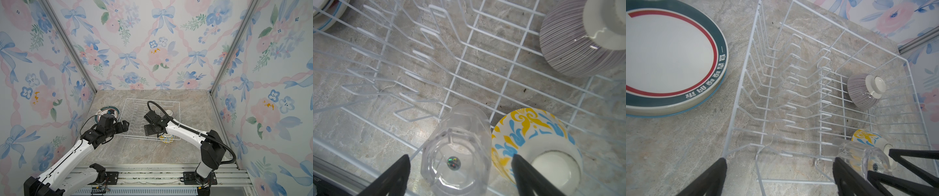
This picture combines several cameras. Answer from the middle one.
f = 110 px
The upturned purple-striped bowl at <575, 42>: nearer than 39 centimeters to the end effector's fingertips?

Yes

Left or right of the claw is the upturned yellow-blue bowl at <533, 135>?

Right

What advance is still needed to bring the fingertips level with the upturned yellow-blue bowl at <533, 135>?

0.036 meters

